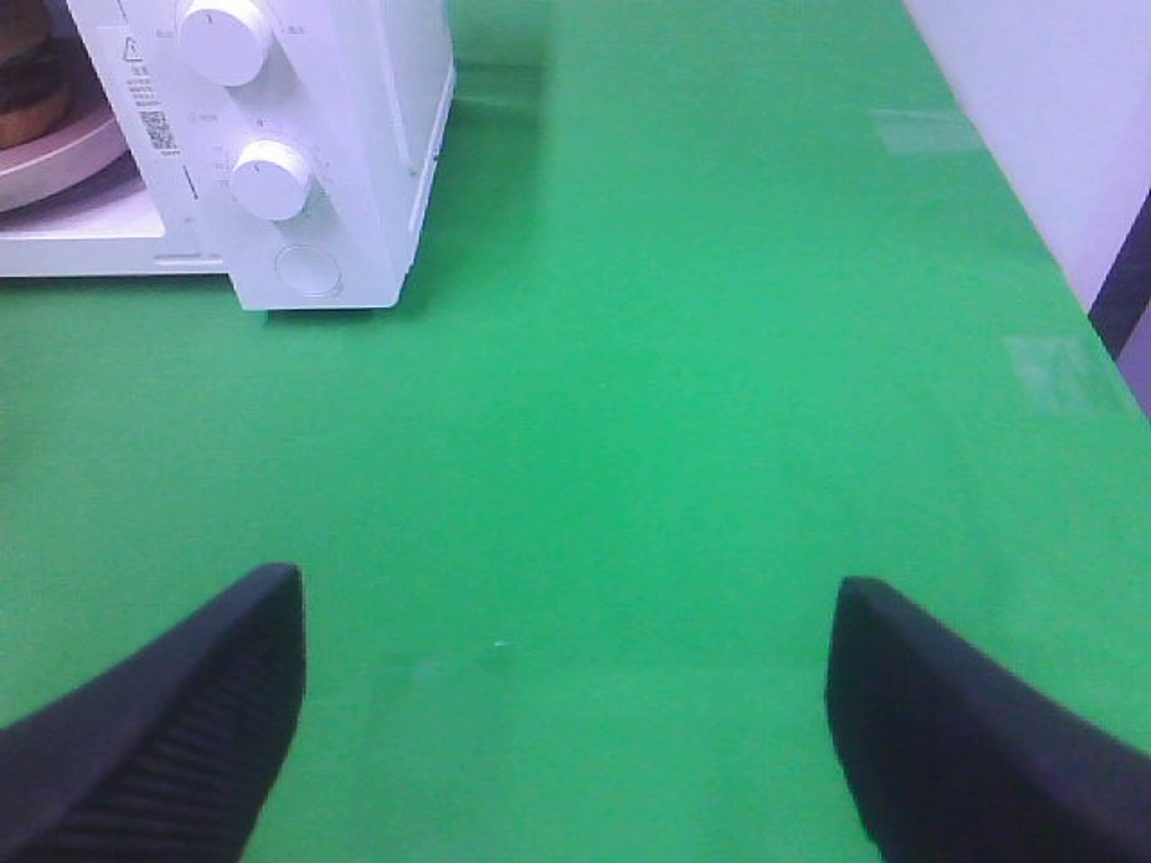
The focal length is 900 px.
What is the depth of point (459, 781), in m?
0.348
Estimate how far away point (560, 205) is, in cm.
60.7
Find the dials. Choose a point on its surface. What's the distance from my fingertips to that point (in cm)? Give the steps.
Where the fingertips would meet: pixel (577, 631), depth ≈ 12.0 cm
Dials: pixel (272, 177), depth ≈ 44.1 cm
Forward = object depth − fingertip depth = 44.1 − 12.0 = 32.1 cm
Right of the fingertips ≈ -14.8 cm
Down from the fingertips ≈ -13.9 cm
Total distance = √(forward² + right² + down²) = √(32.1² + (-14.8)² + (-13.9)²) = 38.0 cm
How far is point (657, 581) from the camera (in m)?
0.404
